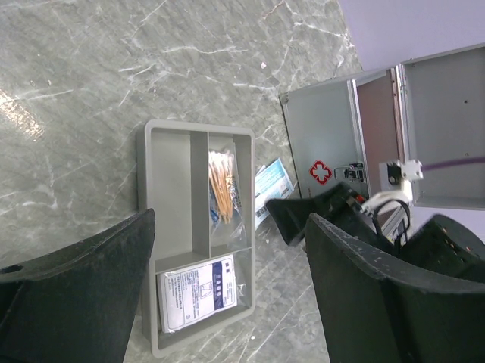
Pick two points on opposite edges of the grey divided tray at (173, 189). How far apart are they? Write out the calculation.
Real size ≈ 23.2 cm
Opposite edges: (195, 123), (199, 337)
Apparent size = √((199 - 195)² + (337 - 123)²) = 214 px
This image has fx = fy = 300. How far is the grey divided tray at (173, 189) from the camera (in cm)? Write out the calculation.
Distance from the camera = focal length × real size / apparent size = 300 × 23.2 / 214 = 32.5 cm
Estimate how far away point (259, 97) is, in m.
0.42
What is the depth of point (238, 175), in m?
0.39
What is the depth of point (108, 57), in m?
0.28
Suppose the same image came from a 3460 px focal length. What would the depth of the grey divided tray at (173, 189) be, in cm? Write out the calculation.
Distance from the camera = focal length × real size / apparent size = 3460 × 23.2 / 214 = 375.1 cm
